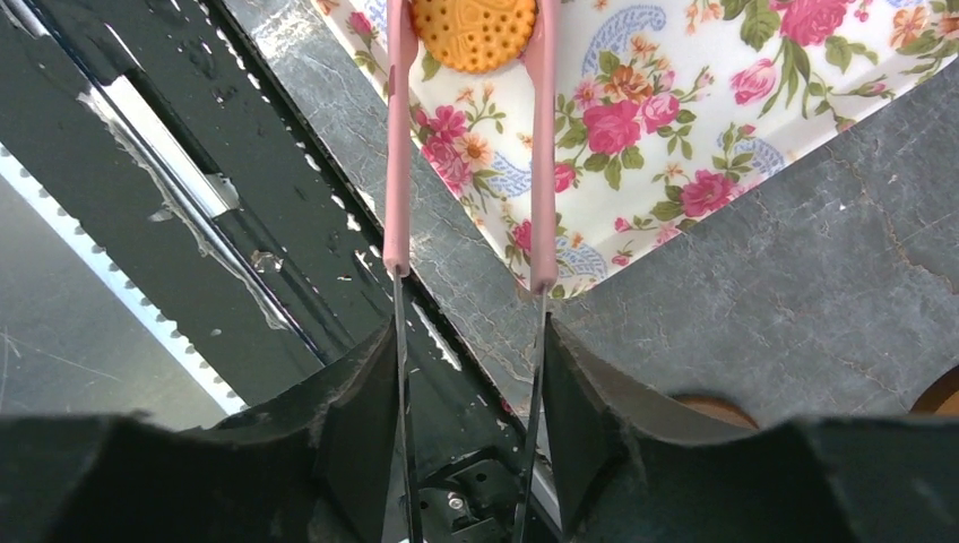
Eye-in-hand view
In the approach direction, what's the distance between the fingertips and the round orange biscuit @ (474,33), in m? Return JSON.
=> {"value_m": 0.09}
